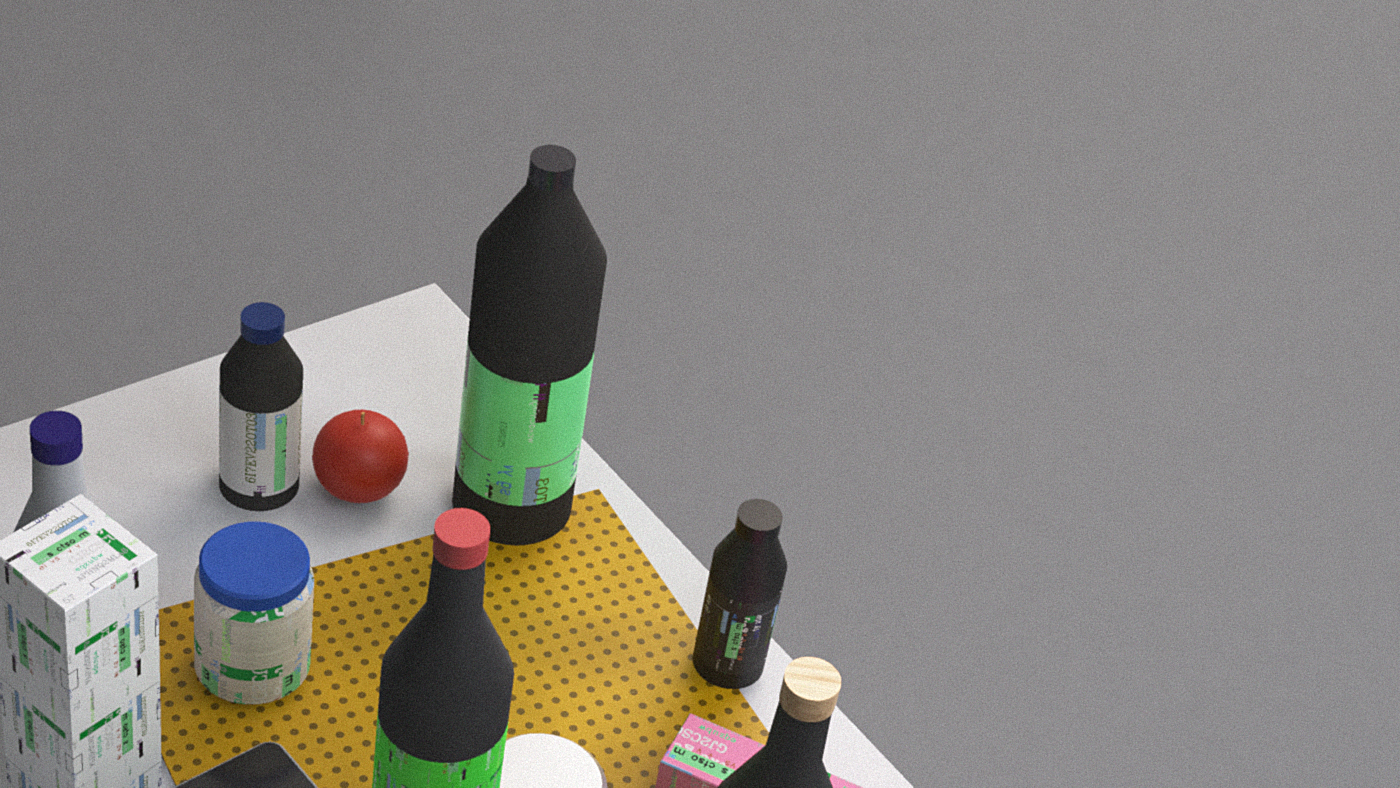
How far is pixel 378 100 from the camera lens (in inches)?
136.81

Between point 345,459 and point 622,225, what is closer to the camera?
point 345,459

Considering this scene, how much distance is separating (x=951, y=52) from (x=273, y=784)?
2.56 m

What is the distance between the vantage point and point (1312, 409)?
3.23 m

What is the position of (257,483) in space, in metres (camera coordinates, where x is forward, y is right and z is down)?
(1.648, -0.314, 0.064)

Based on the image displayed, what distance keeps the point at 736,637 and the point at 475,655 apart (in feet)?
1.02

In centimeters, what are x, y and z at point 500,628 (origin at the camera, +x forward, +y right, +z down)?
(160.9, -13.8, 16.3)

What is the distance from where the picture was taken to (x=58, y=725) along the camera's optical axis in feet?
4.49

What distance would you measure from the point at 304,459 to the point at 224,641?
0.835ft

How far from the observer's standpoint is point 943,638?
9.161ft

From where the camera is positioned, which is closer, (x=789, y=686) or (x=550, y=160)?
(x=789, y=686)

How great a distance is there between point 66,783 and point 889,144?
2362mm

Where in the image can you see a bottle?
[529,356]

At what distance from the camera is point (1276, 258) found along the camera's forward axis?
3.49m

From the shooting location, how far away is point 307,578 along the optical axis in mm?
1489

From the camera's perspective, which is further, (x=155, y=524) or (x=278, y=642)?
(x=155, y=524)

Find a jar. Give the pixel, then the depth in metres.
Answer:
(253,613), 1.470 metres

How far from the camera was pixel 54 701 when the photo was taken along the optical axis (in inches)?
53.44

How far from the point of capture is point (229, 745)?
1.50 meters
